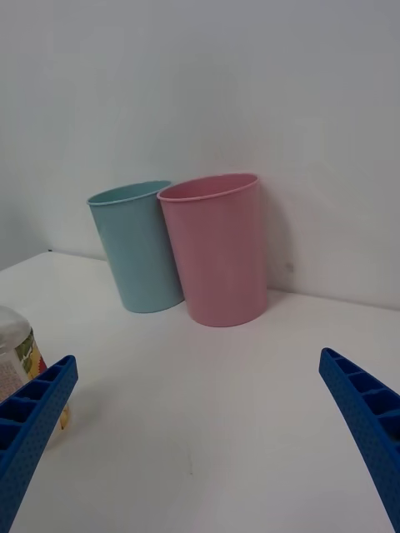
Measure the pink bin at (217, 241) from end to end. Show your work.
Physical size ~ 26.4 cm
Opposite edges: (205, 177), (244, 322)
Size in the image = sqrt((244 - 205)**2 + (322 - 177)**2) = 150 px
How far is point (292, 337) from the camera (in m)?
0.492
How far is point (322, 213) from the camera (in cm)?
52.1
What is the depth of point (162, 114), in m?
0.610
